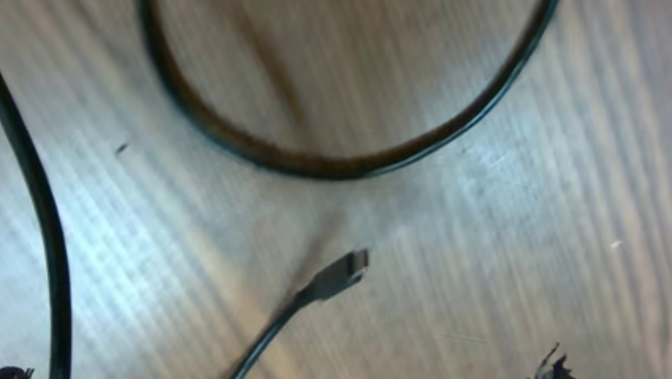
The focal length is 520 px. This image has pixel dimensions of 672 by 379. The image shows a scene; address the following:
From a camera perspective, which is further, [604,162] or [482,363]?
[482,363]

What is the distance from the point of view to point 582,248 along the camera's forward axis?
0.675 ft

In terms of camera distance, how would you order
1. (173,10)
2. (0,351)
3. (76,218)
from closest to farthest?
(173,10), (76,218), (0,351)

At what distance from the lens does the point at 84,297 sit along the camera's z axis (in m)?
0.213

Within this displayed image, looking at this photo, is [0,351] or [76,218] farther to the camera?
[0,351]

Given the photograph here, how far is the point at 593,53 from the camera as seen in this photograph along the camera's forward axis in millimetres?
184

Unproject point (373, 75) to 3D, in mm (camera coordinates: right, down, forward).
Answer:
(12, -40, 185)

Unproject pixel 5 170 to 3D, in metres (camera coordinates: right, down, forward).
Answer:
(-0.133, -0.008, 0.196)

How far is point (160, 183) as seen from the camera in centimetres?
19.7

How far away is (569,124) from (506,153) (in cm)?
2.3

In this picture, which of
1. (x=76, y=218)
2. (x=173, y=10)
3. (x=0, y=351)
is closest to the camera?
(x=173, y=10)

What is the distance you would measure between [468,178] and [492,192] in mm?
11

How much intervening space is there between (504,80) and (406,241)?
0.068 meters

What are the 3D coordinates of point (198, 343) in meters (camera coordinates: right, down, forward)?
(-0.061, 0.068, 0.220)

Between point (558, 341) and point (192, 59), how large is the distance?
0.184 m

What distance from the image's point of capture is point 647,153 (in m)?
0.195

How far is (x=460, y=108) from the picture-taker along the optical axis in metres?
0.189

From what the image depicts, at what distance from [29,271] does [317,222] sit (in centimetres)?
12.7

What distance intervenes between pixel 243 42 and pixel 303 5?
0.024m

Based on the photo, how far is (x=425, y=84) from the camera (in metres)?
0.187

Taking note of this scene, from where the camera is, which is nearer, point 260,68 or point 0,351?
point 260,68

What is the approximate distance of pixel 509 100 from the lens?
0.618ft

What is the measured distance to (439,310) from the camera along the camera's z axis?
214 mm
